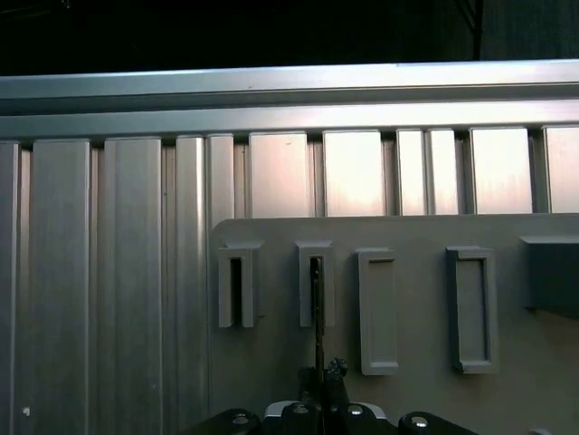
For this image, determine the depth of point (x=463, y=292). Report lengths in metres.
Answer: 0.173m
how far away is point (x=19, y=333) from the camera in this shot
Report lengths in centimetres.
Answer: 18.7cm
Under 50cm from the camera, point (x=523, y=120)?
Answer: Yes
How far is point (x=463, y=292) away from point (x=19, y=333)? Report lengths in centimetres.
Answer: 22.8cm
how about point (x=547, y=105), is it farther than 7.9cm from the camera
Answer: Yes
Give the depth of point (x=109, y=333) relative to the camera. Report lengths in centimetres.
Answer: 18.6cm
